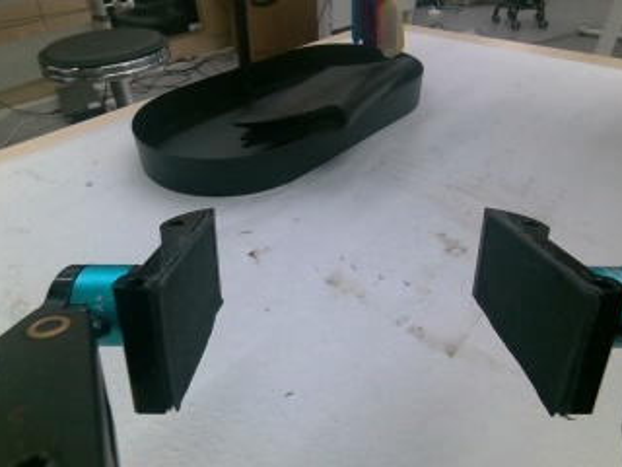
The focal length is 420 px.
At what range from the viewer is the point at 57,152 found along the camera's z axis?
14.07 inches

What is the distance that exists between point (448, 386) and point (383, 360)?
0.03 meters

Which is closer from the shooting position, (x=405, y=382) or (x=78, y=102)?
(x=405, y=382)

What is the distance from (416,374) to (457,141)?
230 mm

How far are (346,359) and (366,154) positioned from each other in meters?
0.19

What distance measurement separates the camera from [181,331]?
8.3 cm

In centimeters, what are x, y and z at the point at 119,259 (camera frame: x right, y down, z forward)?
(-11.2, 1.5, 24.7)

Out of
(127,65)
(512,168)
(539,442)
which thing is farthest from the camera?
(127,65)

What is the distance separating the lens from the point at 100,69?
0.98 metres

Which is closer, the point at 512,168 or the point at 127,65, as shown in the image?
the point at 512,168

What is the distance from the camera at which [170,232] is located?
93 millimetres

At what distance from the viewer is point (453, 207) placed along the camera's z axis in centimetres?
27.8

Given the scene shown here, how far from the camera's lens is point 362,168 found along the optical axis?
321 mm

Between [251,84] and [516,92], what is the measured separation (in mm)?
271

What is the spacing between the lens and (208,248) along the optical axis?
9.9cm

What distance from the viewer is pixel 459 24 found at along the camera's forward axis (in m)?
3.13

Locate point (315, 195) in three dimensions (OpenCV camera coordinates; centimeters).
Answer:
(0.3, -2.6, 29.3)
